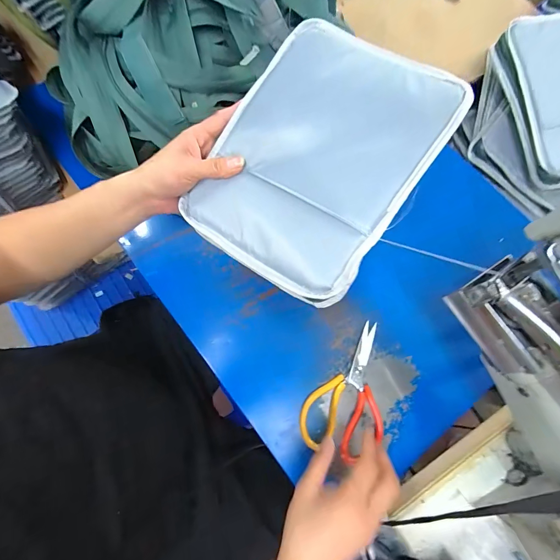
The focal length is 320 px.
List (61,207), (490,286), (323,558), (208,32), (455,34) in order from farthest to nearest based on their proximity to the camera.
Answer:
(455,34) → (208,32) → (61,207) → (323,558) → (490,286)

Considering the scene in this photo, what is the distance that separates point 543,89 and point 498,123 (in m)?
0.074

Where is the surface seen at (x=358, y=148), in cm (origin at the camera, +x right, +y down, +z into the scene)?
(8.6, -14.4, 34.5)

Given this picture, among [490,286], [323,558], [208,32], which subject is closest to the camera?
[490,286]

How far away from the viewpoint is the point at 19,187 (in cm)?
51.7

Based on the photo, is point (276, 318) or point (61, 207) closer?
point (61, 207)

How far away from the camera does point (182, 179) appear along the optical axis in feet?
1.164

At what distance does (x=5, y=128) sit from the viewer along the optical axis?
0.440m

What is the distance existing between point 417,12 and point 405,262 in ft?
1.775

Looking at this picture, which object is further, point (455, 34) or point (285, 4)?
point (455, 34)

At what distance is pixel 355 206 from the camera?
328 mm

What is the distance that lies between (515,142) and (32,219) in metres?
0.749

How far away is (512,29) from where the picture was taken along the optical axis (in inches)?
20.91

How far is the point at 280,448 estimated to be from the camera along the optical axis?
45.1 cm

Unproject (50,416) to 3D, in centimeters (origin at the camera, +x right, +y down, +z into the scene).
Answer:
(-18.4, 10.9, 25.3)

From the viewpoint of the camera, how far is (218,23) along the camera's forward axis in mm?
439

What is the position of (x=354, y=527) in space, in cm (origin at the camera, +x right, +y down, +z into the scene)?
(7.5, 24.7, 31.6)

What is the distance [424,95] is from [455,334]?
1.519 ft

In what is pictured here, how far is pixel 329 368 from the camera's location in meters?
0.477

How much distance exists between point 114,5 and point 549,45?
26.90 inches

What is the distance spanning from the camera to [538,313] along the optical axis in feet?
0.752

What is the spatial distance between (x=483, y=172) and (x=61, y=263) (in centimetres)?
70.5

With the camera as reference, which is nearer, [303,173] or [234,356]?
[303,173]
